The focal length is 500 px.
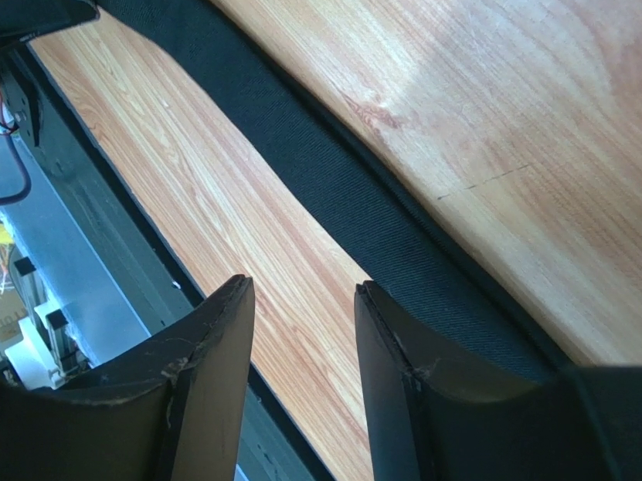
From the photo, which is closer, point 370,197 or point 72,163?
point 370,197

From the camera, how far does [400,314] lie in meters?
0.111

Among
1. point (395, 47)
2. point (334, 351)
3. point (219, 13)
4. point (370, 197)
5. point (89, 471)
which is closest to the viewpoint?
point (89, 471)

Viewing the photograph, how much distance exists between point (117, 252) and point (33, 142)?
0.460 feet

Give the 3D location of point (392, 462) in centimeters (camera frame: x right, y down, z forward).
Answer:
(1.2, 3.8, 8.7)

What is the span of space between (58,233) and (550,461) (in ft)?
2.006

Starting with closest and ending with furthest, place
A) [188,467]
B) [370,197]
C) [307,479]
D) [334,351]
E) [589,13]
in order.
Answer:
1. [188,467]
2. [589,13]
3. [370,197]
4. [334,351]
5. [307,479]

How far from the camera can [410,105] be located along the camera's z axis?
14.3cm

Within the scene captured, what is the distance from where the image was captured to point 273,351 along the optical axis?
0.283 metres

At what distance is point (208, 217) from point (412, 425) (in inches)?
8.62

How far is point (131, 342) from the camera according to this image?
1.714 feet

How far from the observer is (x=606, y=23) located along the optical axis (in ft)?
0.329

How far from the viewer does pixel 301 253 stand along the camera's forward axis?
218 millimetres

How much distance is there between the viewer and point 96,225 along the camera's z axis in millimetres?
419

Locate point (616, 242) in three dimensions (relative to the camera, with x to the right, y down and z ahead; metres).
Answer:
(0.069, 0.001, 0.118)

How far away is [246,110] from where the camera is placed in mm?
193

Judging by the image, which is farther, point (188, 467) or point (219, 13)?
point (219, 13)

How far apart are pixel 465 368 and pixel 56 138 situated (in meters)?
0.425

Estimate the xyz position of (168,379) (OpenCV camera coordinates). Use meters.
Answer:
(-0.023, 0.021, 0.074)

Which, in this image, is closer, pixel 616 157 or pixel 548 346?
pixel 616 157

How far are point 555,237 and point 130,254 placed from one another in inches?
13.46

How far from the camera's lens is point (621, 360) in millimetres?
130

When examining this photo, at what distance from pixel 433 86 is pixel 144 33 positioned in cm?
15.4
